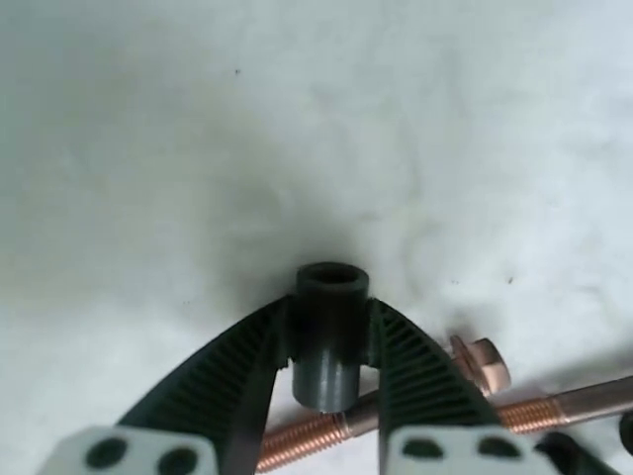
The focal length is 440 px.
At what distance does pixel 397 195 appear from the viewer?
13.7 centimetres

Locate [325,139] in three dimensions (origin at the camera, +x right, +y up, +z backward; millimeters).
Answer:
(0, 28, -126)

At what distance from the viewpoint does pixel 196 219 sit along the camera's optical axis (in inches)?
5.21

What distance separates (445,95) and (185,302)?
10.0cm

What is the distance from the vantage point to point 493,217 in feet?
0.465

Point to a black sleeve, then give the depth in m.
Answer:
[330, 342], 0.120 m

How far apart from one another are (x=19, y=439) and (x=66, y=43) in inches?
5.02

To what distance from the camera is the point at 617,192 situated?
0.467ft

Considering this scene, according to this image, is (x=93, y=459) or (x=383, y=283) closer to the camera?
(x=93, y=459)

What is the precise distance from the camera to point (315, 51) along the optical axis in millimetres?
119

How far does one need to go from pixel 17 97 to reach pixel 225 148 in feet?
0.179

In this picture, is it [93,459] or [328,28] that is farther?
[328,28]

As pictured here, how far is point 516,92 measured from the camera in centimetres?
12.7

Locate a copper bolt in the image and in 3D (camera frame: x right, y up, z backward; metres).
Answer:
[302,440], at (-0.008, -0.067, -0.149)

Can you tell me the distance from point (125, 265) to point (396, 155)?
88mm

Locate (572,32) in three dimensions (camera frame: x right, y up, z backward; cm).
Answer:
(6.9, 5.7, -12.4)

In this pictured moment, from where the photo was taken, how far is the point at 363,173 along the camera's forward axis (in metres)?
0.133

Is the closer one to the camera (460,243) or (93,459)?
(93,459)

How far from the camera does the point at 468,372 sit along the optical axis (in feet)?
0.474
